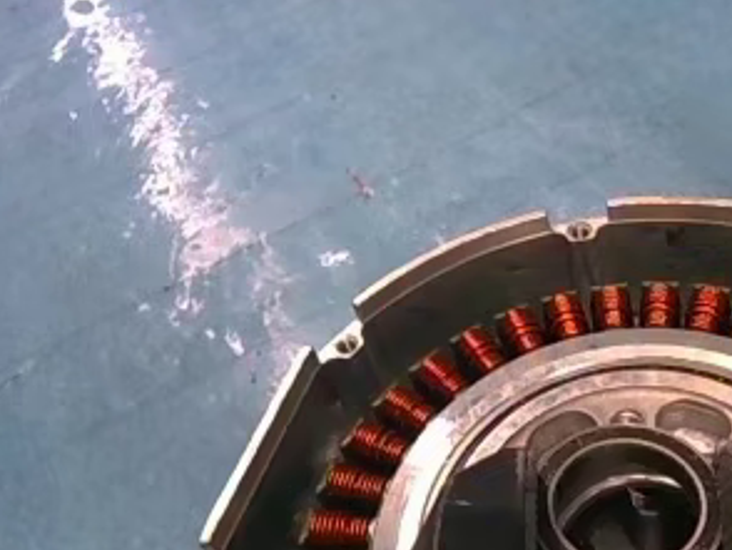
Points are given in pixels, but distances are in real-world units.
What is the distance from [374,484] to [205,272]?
9.0cm

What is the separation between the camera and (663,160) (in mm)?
185

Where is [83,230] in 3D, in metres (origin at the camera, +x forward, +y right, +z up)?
(0.216, -0.058, 0.009)

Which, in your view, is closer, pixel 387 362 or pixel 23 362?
pixel 387 362

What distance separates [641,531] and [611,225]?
0.124 feet

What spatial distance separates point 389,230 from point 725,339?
91mm

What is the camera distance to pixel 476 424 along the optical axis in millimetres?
114

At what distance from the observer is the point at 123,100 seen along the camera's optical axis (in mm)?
245

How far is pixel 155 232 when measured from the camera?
0.687ft

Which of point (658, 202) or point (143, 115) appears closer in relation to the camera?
point (658, 202)

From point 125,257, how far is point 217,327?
0.032m

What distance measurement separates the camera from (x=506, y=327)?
12.3 centimetres

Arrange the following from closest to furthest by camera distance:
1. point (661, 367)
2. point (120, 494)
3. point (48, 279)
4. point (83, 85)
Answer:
point (661, 367) → point (120, 494) → point (48, 279) → point (83, 85)

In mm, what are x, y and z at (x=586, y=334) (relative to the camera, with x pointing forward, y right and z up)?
(119, 27, -7)

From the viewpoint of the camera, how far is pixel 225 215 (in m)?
0.208

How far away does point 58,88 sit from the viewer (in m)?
0.256

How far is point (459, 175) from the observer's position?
19.8cm
